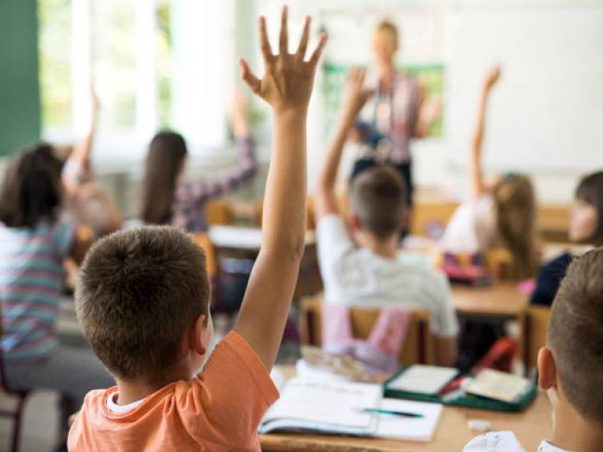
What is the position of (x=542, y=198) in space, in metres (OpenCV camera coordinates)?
(2.03, -0.23, 6.88)

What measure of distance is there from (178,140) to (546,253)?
6.51 ft

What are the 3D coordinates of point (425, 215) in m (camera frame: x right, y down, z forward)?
(0.85, -0.07, 5.67)

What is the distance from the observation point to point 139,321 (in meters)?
1.33

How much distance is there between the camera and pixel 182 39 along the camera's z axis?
26.4 ft

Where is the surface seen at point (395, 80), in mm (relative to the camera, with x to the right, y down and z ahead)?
(611, -950, 5362)

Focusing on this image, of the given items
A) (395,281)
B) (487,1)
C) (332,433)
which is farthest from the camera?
(487,1)

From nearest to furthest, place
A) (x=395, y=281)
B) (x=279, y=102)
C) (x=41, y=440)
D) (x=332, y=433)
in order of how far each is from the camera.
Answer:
(x=279, y=102) → (x=332, y=433) → (x=395, y=281) → (x=41, y=440)

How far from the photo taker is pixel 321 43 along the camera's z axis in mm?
1381

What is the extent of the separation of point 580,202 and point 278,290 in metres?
1.87

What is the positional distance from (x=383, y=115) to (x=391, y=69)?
307 mm

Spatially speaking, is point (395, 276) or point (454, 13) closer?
point (395, 276)

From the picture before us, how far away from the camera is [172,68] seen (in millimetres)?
7989

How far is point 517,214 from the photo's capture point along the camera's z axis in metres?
3.98

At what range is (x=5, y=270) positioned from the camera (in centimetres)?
320

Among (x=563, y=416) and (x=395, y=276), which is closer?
(x=563, y=416)

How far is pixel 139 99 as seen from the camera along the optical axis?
24.8 ft

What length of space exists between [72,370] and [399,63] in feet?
15.9

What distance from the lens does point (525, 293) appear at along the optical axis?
3494 millimetres

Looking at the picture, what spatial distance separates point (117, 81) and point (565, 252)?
508 cm

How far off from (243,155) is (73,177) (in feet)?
3.05

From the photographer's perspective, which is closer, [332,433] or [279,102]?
[279,102]

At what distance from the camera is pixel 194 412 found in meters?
1.28
